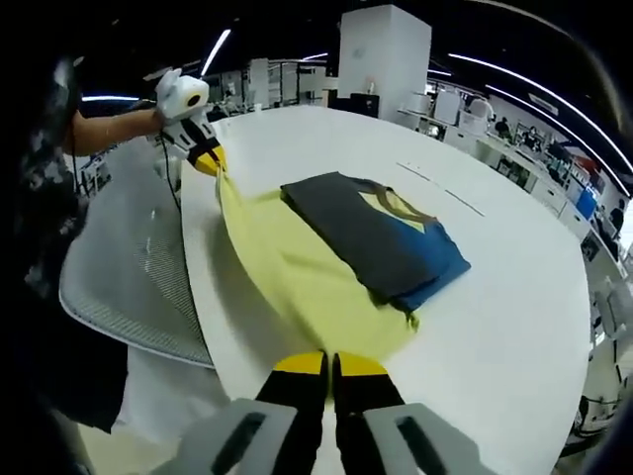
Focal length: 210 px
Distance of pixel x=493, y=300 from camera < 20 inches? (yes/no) Yes.
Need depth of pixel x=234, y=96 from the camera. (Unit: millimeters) Approx. 4113 millimeters.
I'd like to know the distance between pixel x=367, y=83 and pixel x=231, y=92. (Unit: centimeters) Approx. 428.3 centimeters.
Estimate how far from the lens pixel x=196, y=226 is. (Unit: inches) Approx. 12.7 inches.
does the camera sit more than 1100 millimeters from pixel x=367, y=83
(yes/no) Yes.
